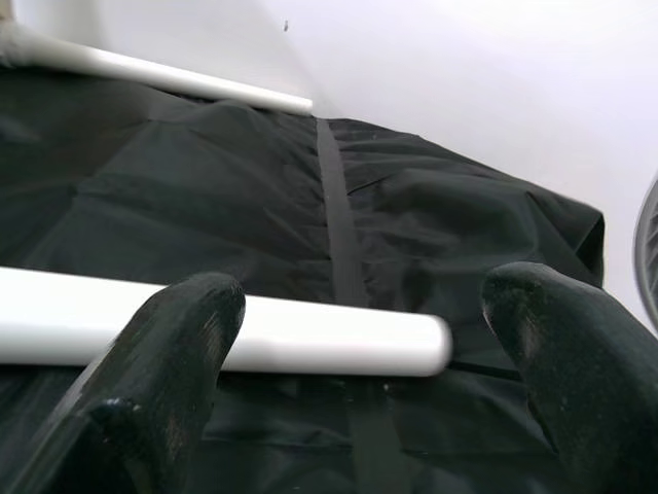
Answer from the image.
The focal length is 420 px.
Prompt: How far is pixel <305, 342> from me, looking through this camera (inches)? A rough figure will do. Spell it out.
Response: Six inches

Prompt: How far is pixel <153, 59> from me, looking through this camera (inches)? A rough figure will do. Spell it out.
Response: Twenty-one inches

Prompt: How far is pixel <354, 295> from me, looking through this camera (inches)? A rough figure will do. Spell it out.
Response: Eight inches

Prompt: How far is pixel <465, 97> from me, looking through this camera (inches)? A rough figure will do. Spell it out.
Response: Twenty-three inches

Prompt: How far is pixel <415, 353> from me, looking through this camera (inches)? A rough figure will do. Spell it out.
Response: Seven inches

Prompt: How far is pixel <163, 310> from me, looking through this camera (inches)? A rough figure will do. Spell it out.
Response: Three inches

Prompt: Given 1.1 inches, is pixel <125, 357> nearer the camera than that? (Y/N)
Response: N

